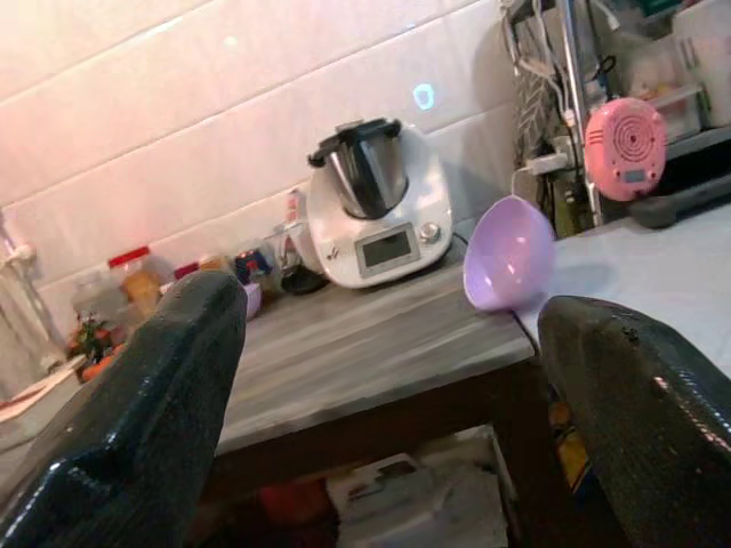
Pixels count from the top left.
(1) For my lab report, what is the width of the bowl located at (511, 250)?
(a) 0.056 m
(b) 0.111 m
(c) 0.431 m
(d) 0.218 m
Solution: (b)
